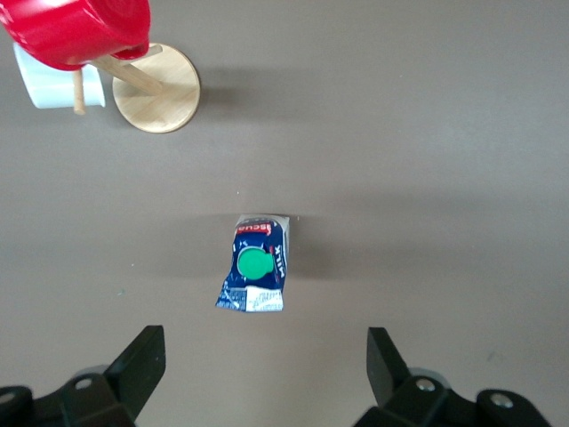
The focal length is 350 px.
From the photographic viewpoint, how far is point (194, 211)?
0.538 meters

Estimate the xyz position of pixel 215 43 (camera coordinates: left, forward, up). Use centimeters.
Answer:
(10.4, 49.7, 25.3)

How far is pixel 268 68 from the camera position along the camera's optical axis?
503mm

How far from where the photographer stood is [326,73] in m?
0.505

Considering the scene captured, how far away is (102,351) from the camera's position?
0.578 m

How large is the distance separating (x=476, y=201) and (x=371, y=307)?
0.778ft

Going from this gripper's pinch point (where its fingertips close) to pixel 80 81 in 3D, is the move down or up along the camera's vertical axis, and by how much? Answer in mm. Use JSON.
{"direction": "up", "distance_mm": 177}

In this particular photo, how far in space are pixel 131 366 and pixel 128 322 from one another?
1.680 feet

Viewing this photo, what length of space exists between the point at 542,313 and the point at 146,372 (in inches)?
25.87

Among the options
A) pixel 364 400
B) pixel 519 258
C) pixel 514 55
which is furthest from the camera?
pixel 364 400

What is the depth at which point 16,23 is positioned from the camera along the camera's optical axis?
8.93 inches

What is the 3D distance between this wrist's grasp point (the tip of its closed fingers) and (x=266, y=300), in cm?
19.0

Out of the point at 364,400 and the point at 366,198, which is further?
the point at 364,400

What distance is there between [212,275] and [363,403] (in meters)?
0.344

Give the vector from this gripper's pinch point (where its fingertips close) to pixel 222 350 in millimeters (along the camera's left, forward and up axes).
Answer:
(98, 414, -163)

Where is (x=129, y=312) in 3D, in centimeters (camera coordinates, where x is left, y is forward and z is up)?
(26.1, 56.6, -15.7)

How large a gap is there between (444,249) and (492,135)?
0.617 feet

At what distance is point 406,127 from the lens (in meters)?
0.518

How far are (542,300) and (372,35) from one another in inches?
19.91

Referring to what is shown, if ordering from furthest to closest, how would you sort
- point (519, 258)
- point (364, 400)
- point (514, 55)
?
1. point (364, 400)
2. point (519, 258)
3. point (514, 55)

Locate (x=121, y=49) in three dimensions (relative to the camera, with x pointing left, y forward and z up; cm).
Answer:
(12.2, 25.2, 12.4)

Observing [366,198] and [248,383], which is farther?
[248,383]

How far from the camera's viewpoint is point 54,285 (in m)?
0.557

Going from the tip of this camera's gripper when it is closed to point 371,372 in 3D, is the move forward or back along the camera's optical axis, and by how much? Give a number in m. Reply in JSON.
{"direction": "back", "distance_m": 0.019}

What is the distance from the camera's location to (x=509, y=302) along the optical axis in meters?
0.566

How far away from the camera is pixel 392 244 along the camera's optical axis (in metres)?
0.548

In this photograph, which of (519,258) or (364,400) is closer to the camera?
(519,258)
